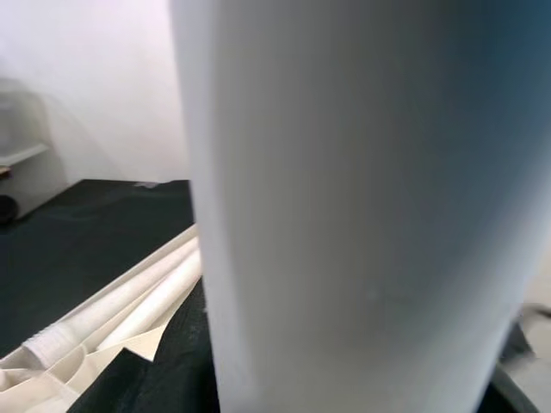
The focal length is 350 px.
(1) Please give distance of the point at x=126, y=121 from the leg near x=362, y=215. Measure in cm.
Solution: 80.8cm
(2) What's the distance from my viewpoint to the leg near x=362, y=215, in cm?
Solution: 5.1cm
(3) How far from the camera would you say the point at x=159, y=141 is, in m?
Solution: 0.764m
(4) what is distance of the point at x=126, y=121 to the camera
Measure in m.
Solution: 0.759m
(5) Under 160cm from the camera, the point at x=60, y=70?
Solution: yep
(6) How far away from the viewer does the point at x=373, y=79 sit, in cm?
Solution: 4.4cm
